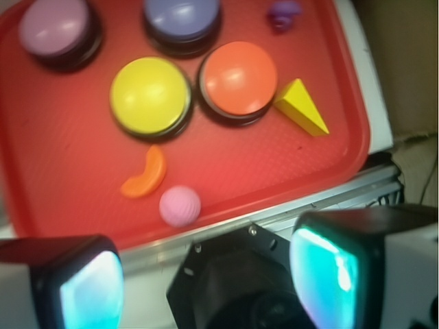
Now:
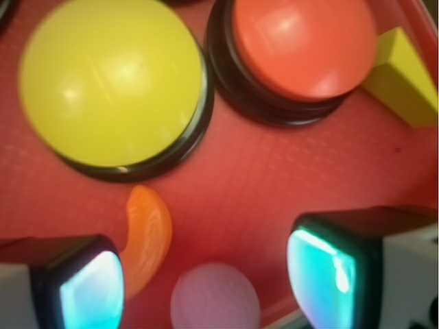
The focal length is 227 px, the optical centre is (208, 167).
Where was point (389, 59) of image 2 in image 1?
[285, 97]
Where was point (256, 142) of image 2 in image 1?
[214, 132]
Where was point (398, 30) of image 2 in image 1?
[297, 80]
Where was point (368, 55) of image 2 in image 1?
[267, 95]
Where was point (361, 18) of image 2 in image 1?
[267, 77]
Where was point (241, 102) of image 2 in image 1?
[206, 111]
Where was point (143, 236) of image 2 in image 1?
[151, 167]
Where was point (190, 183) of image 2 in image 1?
[178, 148]
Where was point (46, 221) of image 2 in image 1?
[106, 156]
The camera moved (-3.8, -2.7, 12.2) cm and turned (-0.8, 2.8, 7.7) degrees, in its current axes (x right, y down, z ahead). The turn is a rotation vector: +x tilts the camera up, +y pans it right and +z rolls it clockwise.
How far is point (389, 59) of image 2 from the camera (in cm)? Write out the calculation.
Match in image 1: (285, 97)
Lens distortion: too large to triangulate
Depth by eye ≈ 10.8 cm
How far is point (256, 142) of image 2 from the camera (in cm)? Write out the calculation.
Match in image 1: (214, 132)
Lens distortion: small
Without the rotation = (214, 132) rotated by (0.8, -2.8, -7.7) degrees = (198, 129)
Disparity in x = 198 − 256 = -58 px
Pixels from centre = 198 − 208 = -10 px
Depth = (focal length × move right − pixels from centre × move ahead) ÷ disparity = (227 × (-3.8) − (-10) × 12.2) ÷ (-58) = (-862.6 − (-122)) ÷ (-58) = -740.6 ÷ (-58) = 12.8 cm
